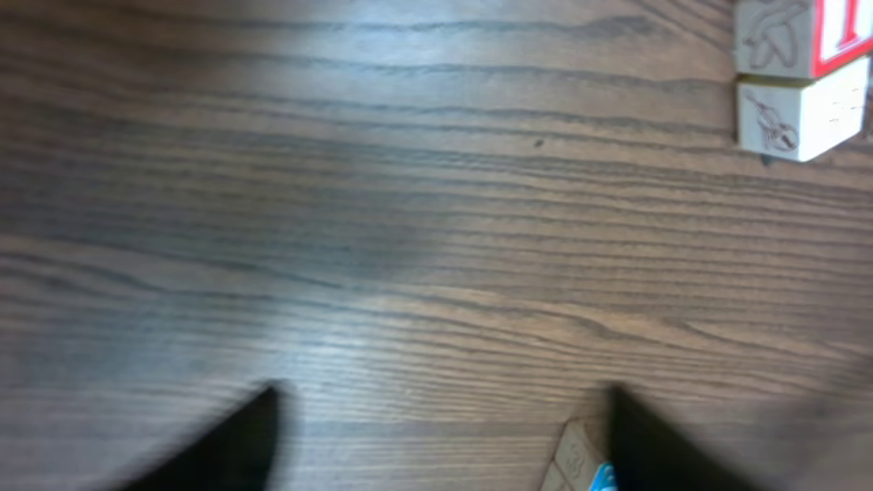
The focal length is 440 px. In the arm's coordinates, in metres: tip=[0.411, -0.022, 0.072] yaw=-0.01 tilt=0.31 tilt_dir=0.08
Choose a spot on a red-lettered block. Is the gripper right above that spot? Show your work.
Red-lettered block: pixel (801, 36)
Spot straight below the gripper: (369, 249)
Gap right in the picture ≈ 0.148 m
Gap up in the picture ≈ 0.075 m
Picture right, in the arm's axes = (cos(yaw), sin(yaw)) = (cos(-0.01), sin(-0.01)) = (1.000, -0.010)
Picture up, in the arm's axes = (-sin(yaw), cos(yaw)) = (0.010, 1.000)
Move = gap right × picture right + gap up × picture up = 0.148 × (1.000, -0.010) + 0.075 × (0.010, 1.000) = (0.149, 0.074) m
Goal = tip + move = (0.411, -0.022) + (0.149, 0.074) = (0.560, 0.052) m
Length of the move = √(0.149² + 0.074²) = 0.166 m
Lined up (within 0.02 m)? 0.166 ≥ 0.02, so no
